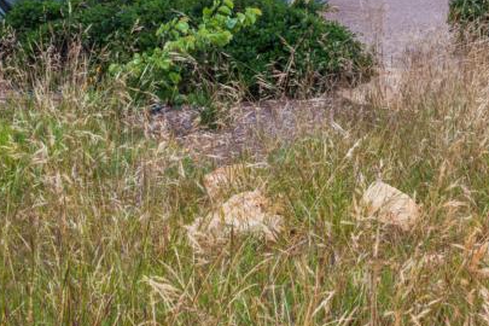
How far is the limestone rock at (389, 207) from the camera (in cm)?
418.8
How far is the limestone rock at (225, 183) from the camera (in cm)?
462.5
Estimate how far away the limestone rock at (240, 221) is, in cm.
388.9
